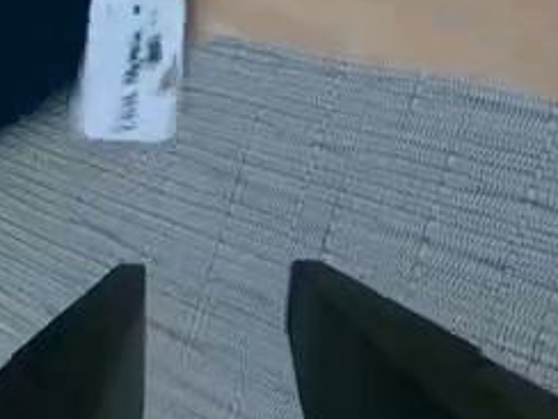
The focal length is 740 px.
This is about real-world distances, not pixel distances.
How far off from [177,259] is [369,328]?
0.145m

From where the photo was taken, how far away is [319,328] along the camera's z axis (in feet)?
0.305

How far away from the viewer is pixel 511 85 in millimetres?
192

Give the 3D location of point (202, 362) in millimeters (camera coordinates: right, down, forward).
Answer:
(-23, 44, 215)

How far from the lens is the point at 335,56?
0.212 m

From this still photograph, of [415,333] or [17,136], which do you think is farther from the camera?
[17,136]

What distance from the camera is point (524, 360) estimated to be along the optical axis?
183 millimetres

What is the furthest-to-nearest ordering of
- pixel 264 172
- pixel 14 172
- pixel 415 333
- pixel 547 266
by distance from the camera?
1. pixel 14 172
2. pixel 264 172
3. pixel 547 266
4. pixel 415 333

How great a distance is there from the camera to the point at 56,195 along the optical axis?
246 millimetres

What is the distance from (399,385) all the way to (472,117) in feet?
0.434

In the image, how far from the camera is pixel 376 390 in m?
0.079

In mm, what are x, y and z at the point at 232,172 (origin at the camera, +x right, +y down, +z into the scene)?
(-15, -11, 219)

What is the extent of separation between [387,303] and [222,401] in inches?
5.00

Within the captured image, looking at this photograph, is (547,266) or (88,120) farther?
(88,120)

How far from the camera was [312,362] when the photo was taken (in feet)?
0.319

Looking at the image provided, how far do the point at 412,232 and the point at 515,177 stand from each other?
0.027m

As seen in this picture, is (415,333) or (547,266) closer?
(415,333)

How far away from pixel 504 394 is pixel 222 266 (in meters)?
0.149

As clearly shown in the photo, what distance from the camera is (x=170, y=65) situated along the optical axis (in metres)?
0.234

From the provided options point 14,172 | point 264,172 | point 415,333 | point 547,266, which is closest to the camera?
point 415,333

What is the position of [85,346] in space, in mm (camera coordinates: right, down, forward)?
(-20, 14, 74)

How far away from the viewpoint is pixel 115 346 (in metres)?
0.075

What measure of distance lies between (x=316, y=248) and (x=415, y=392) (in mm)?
135
